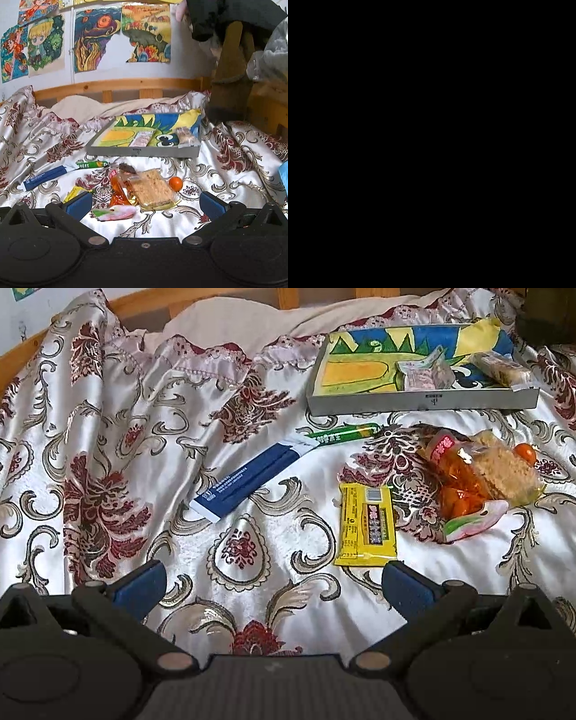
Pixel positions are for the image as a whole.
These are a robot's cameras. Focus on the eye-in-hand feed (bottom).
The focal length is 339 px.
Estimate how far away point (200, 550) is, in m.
0.300
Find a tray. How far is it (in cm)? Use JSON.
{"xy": [421, 403], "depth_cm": 42.6}
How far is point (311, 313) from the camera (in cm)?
67.6
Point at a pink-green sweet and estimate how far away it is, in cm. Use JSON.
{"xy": [474, 520], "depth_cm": 26.2}
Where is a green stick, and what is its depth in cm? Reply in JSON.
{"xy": [342, 434], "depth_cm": 42.5}
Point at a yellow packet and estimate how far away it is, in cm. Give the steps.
Location: (366, 524)
Opposite edges: (340, 523), (395, 527)
Size in the image = √((395 − 340)² + (527 − 523)²) = 55 px
Physical size ≈ 5.1 cm
Distance = focal length × physical size / size in the image = 339 × 5.1 / 55 = 31.4 cm
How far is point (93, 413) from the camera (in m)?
0.383
